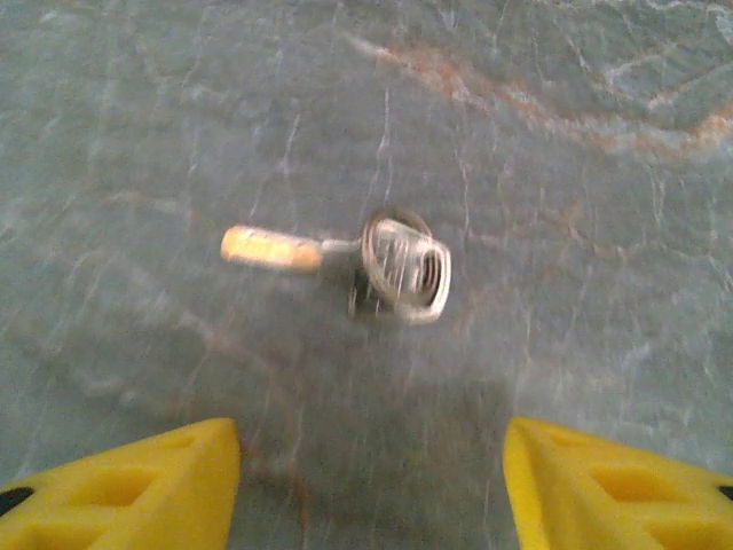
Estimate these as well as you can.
what is distance of the key @ (395, 266) to the camera

About 106 mm

How far from the camera would you say the point at (165, 77) is?

About 106 mm

Give the 3D distance separating the key @ (395, 266) and the point at (387, 507).

About 55 mm

What's the straight distance from the point at (340, 55) over to the point at (414, 523)?

About 113 mm

What depth would a depth sensor at the camera report for the point at (414, 523)?

About 102 mm

Where along the depth axis is the point at (465, 244), counting from the camera?

About 109 mm

Could you estimate how far the point at (28, 407) is from the camera?

About 98 mm

Give the depth of the point at (387, 507) relative to the camera.

About 102 mm

